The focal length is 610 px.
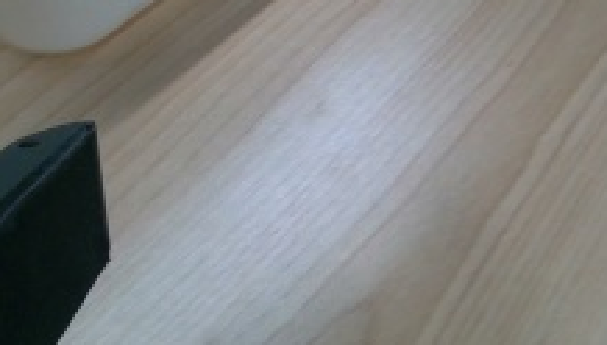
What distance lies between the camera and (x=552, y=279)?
14.9cm

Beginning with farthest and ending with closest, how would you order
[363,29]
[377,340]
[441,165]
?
[363,29] > [441,165] > [377,340]

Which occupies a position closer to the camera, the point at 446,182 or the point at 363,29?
the point at 446,182

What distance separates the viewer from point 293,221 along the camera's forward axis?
15.6 centimetres

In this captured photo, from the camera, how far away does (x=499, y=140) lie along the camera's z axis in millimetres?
169

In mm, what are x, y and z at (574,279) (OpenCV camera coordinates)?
(67, 26, 149)

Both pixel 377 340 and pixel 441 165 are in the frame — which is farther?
pixel 441 165

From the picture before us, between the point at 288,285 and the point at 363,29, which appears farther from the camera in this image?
the point at 363,29

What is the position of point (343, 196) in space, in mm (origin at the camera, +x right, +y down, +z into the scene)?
(11, 6, 160)

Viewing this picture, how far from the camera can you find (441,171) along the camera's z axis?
0.164 m

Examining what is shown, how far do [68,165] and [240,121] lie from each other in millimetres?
88

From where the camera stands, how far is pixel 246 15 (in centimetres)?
19.0

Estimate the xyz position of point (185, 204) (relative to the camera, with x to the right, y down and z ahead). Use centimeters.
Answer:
(-3.0, 0.8, 15.8)

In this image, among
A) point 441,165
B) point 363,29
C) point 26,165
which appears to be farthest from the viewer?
point 363,29

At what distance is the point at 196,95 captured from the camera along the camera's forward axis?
17.4cm

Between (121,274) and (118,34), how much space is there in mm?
77

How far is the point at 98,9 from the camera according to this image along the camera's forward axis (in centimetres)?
16.5

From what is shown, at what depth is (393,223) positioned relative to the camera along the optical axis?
15.6 centimetres

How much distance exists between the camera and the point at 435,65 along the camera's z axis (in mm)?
181

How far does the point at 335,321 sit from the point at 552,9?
0.416 ft

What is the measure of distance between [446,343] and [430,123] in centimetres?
6.1

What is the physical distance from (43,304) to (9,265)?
10 mm

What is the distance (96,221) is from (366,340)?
0.241ft
